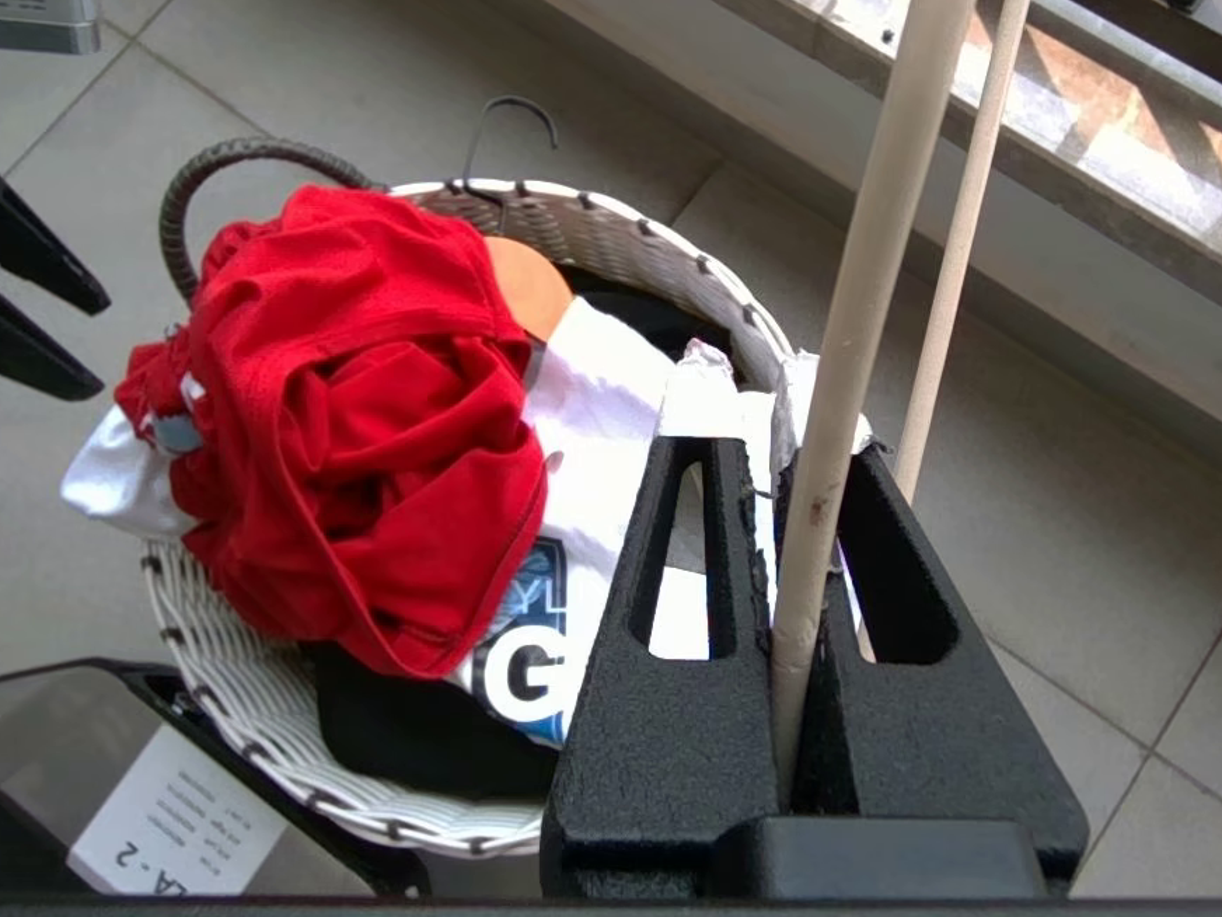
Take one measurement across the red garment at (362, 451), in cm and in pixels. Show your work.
True size: about 22.5 cm
Edges: (254, 225), (462, 658)
Size in the image = sqrt((462 - 254)^2 + (658 - 225)^2) = 480 px
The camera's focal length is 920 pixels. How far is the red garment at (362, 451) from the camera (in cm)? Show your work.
Depth = focal length * true size / size in the image = 920 * 22.5 / 480 = 43.1 cm
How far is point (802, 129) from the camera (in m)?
0.745
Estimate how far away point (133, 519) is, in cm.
48.0
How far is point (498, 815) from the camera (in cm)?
45.2
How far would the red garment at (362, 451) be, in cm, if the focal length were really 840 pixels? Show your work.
Depth = focal length * true size / size in the image = 840 * 22.5 / 480 = 39.4 cm
